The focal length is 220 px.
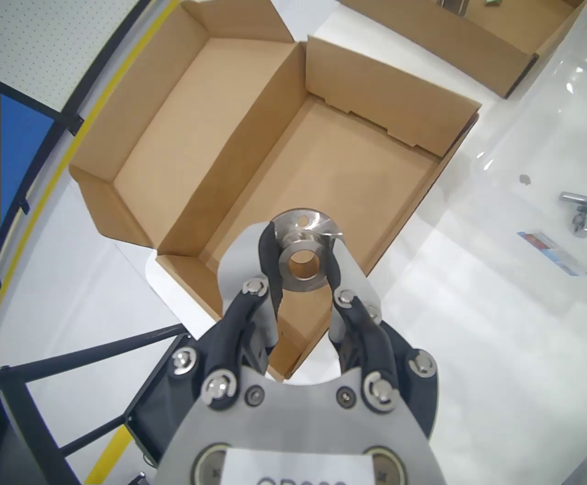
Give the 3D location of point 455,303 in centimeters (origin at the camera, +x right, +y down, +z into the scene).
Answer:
(18.1, 6.5, 23.5)

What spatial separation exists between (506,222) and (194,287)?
354mm

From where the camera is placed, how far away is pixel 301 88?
293 millimetres

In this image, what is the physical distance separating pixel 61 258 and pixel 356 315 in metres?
1.709

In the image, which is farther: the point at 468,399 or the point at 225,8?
the point at 225,8

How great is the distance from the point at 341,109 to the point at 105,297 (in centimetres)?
131.8

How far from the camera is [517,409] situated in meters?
0.209

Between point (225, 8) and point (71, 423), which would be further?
point (71, 423)

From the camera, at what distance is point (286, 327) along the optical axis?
273 mm

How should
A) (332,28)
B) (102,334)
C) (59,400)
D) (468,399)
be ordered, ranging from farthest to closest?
(59,400) > (102,334) > (332,28) > (468,399)

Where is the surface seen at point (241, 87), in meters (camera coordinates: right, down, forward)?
(-0.060, -0.192, 0.263)

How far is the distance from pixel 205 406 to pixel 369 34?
43.6 centimetres

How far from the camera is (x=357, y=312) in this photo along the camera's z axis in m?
0.085

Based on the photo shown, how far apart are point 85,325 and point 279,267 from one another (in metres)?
1.476

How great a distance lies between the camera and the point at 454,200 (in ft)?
0.806

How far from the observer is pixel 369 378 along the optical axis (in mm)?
60

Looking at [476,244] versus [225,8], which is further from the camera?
[225,8]

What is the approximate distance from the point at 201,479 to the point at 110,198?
1.157 ft

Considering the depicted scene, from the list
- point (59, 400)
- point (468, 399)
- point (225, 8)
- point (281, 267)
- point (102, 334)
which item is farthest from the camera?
point (59, 400)

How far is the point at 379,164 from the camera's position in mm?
270

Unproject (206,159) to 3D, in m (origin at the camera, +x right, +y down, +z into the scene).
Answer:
(-0.101, -0.102, 0.260)

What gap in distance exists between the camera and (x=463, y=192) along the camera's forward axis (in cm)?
24.4

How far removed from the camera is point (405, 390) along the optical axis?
2.60 inches
